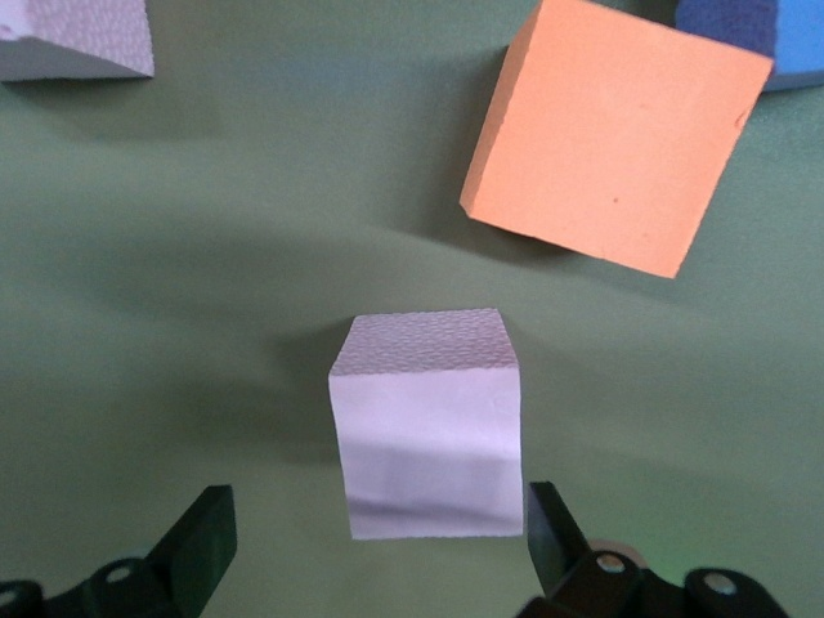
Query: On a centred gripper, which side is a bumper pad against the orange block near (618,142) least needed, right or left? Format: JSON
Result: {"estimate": "left"}
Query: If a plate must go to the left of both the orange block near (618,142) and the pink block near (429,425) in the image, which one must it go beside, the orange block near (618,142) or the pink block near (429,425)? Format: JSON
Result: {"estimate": "the pink block"}
